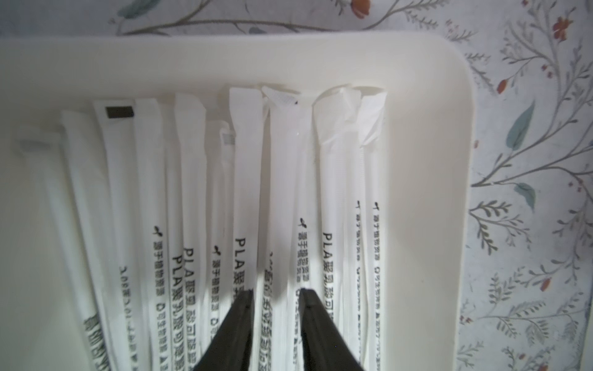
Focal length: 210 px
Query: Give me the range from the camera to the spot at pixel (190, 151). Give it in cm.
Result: 10 cm
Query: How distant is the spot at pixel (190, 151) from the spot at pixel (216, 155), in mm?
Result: 12 mm
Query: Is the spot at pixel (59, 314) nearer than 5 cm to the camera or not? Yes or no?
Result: no
